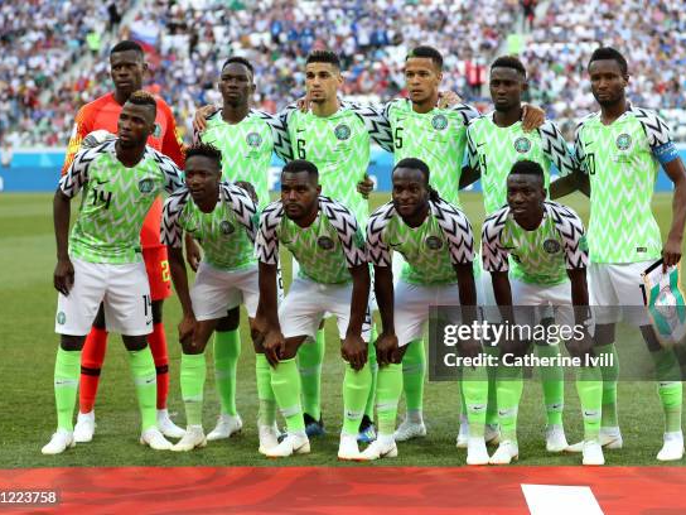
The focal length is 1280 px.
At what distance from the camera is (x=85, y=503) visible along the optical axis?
254 inches

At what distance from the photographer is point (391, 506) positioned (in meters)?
6.35

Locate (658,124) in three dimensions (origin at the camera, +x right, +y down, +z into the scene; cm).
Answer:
(187, -79, 753)

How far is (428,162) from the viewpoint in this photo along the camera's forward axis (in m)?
8.15

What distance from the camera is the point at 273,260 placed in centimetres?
751

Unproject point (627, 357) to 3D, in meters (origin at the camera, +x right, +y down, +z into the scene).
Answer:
(2.20, 0.78, 9.84)

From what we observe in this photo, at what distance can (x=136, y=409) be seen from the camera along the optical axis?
927 cm

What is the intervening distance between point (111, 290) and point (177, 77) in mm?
33440

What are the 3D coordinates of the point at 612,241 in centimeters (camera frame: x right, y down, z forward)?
(160, -9, 755)

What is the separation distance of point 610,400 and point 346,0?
3582 cm

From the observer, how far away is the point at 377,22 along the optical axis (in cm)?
4130

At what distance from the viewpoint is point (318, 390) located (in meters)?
8.45

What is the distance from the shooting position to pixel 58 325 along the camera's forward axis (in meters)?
7.85

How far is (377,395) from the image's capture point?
7689 mm

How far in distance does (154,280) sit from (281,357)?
1.47m

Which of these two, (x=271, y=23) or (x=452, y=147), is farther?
(x=271, y=23)

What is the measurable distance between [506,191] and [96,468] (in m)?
2.99

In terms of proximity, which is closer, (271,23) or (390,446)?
(390,446)

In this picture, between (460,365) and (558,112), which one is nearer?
(460,365)

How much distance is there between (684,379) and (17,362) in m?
5.79

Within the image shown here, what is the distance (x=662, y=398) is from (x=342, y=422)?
228cm
